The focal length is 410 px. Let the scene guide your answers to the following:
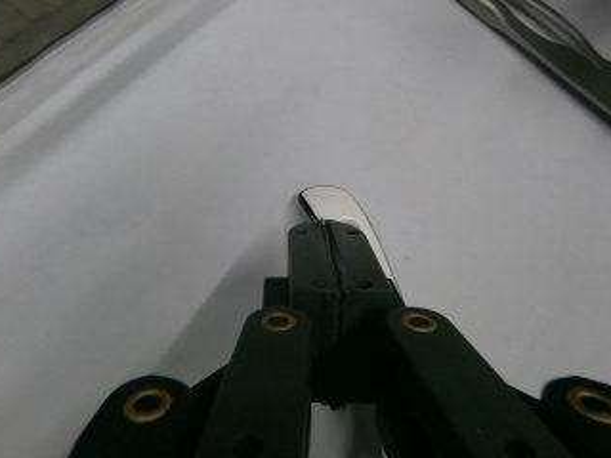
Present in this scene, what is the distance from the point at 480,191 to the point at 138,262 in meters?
0.114

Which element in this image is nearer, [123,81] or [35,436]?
[35,436]

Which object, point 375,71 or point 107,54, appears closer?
point 107,54

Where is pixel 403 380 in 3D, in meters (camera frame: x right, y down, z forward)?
(0.015, 0.023, 0.063)

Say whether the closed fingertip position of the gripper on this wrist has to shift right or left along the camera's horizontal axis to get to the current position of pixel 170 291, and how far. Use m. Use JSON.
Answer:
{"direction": "left", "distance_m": 0.041}

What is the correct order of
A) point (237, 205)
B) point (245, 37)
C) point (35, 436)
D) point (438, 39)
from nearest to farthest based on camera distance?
point (35, 436) → point (237, 205) → point (245, 37) → point (438, 39)

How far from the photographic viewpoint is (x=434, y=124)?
156 millimetres

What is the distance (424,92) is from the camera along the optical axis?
163 millimetres

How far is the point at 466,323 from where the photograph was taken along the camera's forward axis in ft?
0.404

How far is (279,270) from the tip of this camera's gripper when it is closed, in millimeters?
15

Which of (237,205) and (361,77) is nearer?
(237,205)

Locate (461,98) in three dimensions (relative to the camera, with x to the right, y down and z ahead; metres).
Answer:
(0.061, -0.051, 0.165)

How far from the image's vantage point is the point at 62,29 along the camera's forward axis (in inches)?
5.35

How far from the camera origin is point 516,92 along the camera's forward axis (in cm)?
17.3

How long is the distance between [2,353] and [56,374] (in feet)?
0.046

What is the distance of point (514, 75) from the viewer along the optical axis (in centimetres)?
17.7

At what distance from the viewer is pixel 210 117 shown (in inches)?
5.43

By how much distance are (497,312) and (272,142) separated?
8.8cm

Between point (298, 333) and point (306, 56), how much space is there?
12.5 centimetres

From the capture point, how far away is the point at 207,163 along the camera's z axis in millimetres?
130

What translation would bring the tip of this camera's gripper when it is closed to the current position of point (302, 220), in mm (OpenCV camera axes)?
(-6, -9, 11)

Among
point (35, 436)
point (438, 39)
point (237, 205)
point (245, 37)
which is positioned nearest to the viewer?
point (35, 436)

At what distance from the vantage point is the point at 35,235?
10.9 centimetres

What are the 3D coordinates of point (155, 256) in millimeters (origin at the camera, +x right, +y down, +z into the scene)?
(-42, 8, 114)

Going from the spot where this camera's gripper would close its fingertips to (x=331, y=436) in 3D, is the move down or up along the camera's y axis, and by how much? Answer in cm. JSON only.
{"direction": "down", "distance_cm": 3.7}

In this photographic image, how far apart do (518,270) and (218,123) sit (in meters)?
0.109

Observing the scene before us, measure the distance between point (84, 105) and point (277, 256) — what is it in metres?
0.080
